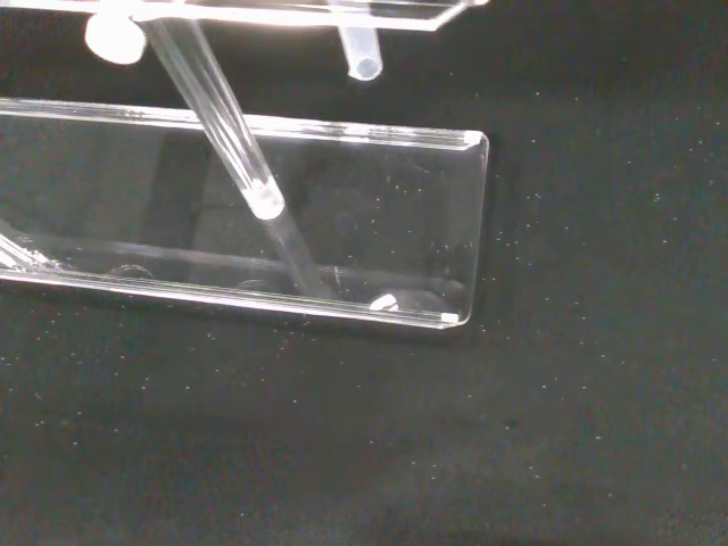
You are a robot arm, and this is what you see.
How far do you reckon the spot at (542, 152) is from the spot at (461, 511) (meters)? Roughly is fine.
0.17 m
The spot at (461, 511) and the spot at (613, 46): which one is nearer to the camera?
the spot at (461, 511)
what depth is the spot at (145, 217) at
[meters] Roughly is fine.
0.34 m
